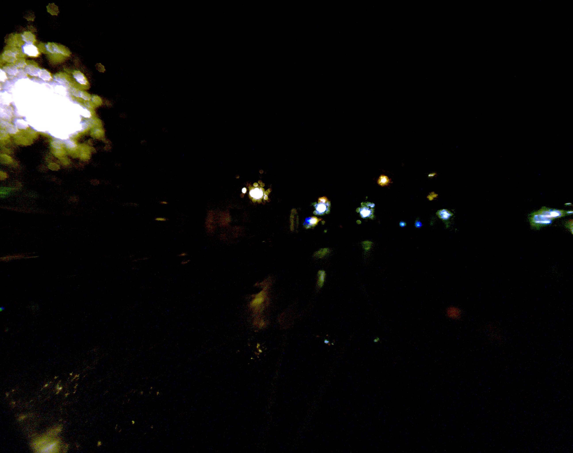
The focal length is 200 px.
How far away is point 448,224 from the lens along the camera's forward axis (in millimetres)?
34337

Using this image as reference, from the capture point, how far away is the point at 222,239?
13.4 meters

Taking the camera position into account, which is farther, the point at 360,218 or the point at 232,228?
the point at 360,218

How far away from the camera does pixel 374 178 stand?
150 ft

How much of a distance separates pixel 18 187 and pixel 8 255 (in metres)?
1.77

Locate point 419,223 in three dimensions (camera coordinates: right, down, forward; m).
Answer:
(23.89, -0.97, 36.31)

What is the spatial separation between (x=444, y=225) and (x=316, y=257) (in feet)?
111

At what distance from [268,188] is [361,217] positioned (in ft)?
123

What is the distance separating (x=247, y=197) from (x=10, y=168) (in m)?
11.4

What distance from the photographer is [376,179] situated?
4500 centimetres

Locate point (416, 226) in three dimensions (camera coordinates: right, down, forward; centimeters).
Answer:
(2378, -43, 3715)

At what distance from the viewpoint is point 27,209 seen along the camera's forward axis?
211 inches

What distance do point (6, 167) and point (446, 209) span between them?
144 feet

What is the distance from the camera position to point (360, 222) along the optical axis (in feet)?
163

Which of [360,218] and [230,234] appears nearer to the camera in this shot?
[230,234]

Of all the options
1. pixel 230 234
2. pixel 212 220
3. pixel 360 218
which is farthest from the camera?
pixel 360 218

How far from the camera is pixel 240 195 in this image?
15051 millimetres

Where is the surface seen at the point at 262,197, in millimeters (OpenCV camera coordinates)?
(-2233, -2717, 17522)

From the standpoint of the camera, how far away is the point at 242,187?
1525 centimetres

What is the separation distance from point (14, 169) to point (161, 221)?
4.78 metres

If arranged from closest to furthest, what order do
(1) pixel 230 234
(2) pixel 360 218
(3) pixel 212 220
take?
(3) pixel 212 220
(1) pixel 230 234
(2) pixel 360 218

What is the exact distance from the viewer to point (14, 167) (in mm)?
5103
